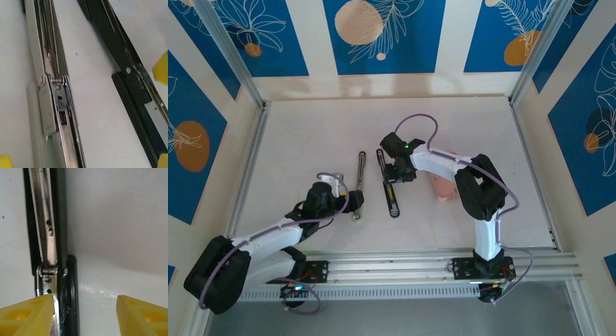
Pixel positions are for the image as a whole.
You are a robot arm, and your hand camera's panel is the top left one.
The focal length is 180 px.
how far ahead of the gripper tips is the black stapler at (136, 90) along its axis 0.112m from the fingertips.
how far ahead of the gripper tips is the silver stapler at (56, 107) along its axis 0.044m from the fingertips.
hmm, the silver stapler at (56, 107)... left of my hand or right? Left, judging by the image.
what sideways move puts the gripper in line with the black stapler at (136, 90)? 0.058m to the right.
